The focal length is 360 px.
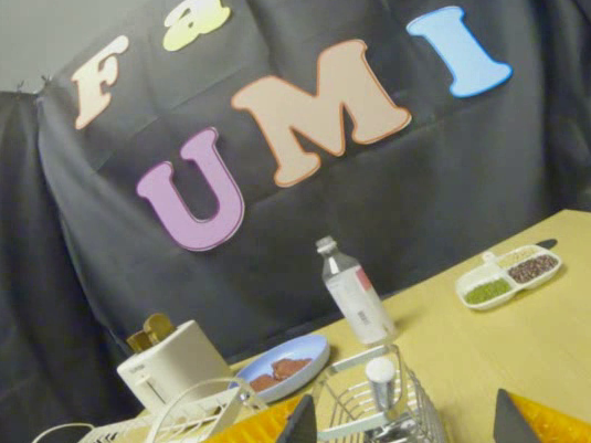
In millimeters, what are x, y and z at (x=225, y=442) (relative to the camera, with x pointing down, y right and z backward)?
(81, -30, -99)

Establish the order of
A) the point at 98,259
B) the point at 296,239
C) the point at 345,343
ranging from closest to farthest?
1. the point at 345,343
2. the point at 296,239
3. the point at 98,259

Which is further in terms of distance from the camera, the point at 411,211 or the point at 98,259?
the point at 98,259

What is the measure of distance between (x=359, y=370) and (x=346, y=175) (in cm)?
52.5

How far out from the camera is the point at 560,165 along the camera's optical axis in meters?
0.628

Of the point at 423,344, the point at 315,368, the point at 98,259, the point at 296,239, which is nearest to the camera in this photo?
the point at 423,344

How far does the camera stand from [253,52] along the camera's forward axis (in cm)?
86.0

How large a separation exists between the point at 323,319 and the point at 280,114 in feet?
1.939

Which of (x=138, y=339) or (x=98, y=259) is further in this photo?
(x=98, y=259)

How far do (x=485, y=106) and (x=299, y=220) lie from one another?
0.528 metres

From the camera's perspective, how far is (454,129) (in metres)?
0.732

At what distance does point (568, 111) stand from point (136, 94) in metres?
1.165

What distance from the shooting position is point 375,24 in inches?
30.21

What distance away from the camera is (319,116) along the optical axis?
2.712 feet

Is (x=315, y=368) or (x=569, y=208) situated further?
(x=569, y=208)

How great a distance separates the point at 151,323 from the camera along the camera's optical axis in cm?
64.0

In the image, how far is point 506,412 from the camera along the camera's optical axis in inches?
3.93

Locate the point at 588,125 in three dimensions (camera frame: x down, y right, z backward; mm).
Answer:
(-279, 620, -587)

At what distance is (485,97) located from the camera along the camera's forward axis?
2.270ft

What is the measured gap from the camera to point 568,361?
8.57 inches

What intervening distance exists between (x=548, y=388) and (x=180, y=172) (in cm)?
95.7

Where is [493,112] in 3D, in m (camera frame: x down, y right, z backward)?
(-0.296, 0.414, -0.685)

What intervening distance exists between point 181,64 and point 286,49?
0.321 metres
